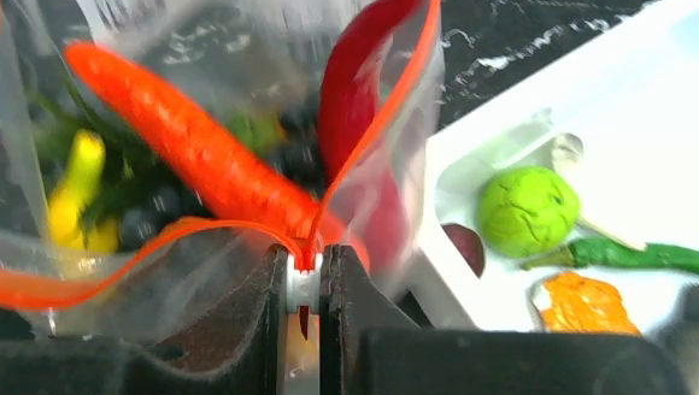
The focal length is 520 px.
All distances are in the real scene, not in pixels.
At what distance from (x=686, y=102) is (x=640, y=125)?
0.059 metres

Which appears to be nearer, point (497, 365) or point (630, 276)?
point (497, 365)

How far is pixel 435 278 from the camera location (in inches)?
10.26

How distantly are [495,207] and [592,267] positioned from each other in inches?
4.16

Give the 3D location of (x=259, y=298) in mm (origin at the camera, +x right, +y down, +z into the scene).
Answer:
(-17, 19, 98)

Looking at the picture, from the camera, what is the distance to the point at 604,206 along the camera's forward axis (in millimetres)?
430

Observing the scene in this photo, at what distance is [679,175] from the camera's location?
1.490 feet

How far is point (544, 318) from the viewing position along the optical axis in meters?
0.381

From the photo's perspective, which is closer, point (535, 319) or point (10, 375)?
point (10, 375)

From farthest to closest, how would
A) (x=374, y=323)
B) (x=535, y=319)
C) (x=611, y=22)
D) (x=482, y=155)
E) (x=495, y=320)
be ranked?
(x=611, y=22) > (x=535, y=319) > (x=482, y=155) > (x=495, y=320) > (x=374, y=323)

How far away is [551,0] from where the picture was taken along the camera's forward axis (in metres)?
0.516

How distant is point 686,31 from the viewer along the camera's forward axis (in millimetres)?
392

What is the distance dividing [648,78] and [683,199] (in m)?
0.112

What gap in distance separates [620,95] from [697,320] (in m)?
0.197

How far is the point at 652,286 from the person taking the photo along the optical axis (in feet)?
1.363

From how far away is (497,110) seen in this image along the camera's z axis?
29.0 cm

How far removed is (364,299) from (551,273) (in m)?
0.346

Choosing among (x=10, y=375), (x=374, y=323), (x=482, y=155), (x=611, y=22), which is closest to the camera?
(x=10, y=375)

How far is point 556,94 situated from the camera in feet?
0.985

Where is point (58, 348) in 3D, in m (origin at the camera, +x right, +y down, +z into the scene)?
(-0.019, 0.010, 0.033)

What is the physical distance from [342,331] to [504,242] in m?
0.317

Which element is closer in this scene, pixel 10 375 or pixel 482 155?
pixel 10 375

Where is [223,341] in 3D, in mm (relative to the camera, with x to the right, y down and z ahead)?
(-19, 22, 78)
